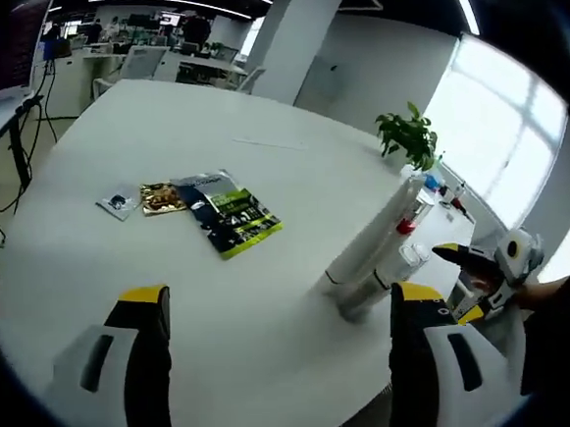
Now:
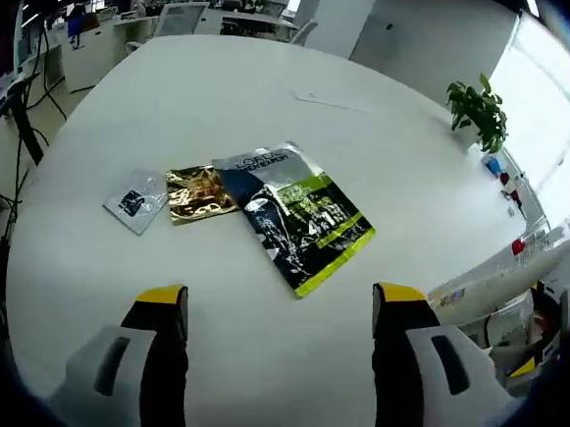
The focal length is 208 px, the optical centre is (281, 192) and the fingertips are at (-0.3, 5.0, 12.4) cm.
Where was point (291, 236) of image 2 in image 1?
[220, 224]
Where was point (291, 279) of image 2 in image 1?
[219, 248]
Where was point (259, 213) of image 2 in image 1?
[199, 210]
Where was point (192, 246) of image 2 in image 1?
[157, 228]
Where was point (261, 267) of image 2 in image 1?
[200, 242]
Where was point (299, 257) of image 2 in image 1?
[225, 236]
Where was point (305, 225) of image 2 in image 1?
[229, 218]
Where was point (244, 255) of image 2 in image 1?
[189, 236]
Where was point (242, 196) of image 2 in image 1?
[189, 201]
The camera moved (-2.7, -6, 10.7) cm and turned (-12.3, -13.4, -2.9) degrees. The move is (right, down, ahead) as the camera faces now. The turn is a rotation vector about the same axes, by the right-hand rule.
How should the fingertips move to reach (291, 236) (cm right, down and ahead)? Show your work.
Match in image 1: (220, 224)
Lens distortion: small
With the camera's turn undone = (220, 224) rotated by (12.3, 13.4, 2.9) degrees = (270, 177)
Disparity in y = 177 − 236 = -59 px
Pixels from centre = 177 − 192 = -15 px
Depth = (focal length × move down − pixels from centre × move ahead) ÷ disparity = (208 × (-6) − (-15) × 10.7) ÷ (-59) = (-1248 − (-160.5)) ÷ (-59) = -1087.5 ÷ (-59) = 18.4 cm
Right of the camera = (x − centre x) × depth ÷ focal length = (291 − 281) × 18.4 ÷ 208 = 0.9 cm
Down from the camera = (y − centre y) × depth ÷ focal length = (236 − 192) × 18.4 ÷ 208 = 3.9 cm
From the fingertips = (right, down, depth) − fingertips = (0.9, 3.9, 18.4) − (-0.3, 5.0, 12.4) = (1.2, -1.1, 6.0) cm
Between the fingers? no
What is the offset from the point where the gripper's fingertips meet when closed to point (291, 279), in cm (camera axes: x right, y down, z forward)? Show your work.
Match in image 1: (219, 248)
Lens distortion: small
With the camera's turn undone = (219, 248) rotated by (12.3, 13.4, 2.9) degrees = (269, 199)
Disparity in y = 199 − 279 = -80 px
Pixels from centre = 199 − 192 = 7 px
Depth = (focal length × move down − pixels from centre × move ahead) ÷ disparity = (208 × (-6) − 7 × 10.7) ÷ (-80) = (-1248 − 74.9) ÷ (-80) = -1322.9 ÷ (-80) = 16.5 cm
Right of the camera ≈ 0.9 cm
Down from the camera ≈ 7.3 cm
From the fingertips = (right, down, depth) − fingertips = (0.9, 7.3, 16.5) − (-0.3, 5.0, 12.4) = (1.2, 2.3, 4.1) cm
Between the fingers? no
